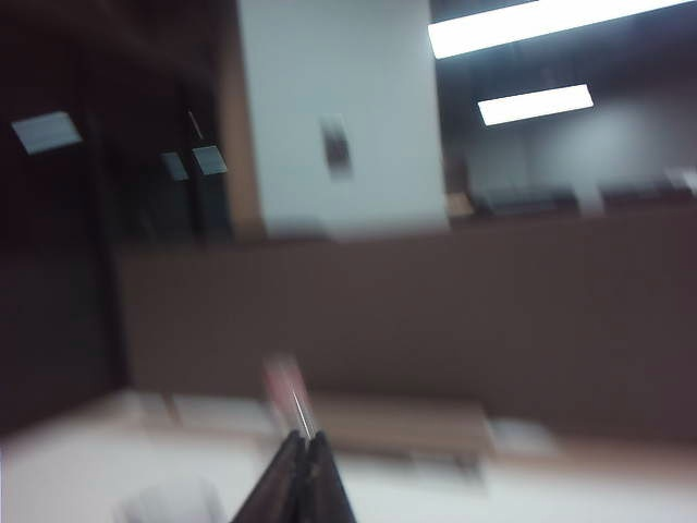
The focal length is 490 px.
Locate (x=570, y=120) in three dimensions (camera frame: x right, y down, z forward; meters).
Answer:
(1.434, -0.929, 3.316)

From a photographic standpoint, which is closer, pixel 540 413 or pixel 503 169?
pixel 540 413

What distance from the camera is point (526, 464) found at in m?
0.71

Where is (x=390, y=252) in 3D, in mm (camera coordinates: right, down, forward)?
(60, -13, 827)

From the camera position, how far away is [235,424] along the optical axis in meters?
0.95

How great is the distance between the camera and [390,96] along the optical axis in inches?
51.34

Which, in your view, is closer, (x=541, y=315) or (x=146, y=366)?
(x=541, y=315)

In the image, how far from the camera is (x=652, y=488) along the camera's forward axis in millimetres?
617

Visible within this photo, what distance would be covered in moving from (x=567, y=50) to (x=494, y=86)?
492 mm

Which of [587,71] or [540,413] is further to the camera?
[587,71]

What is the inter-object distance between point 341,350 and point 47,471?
20.49 inches

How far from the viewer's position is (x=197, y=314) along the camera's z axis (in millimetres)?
998

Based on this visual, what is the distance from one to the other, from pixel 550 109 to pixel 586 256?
2977 millimetres

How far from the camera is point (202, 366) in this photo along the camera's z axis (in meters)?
1.01

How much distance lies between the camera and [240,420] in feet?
3.17

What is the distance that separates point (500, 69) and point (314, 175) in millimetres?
2610

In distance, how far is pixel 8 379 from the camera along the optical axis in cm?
104.1
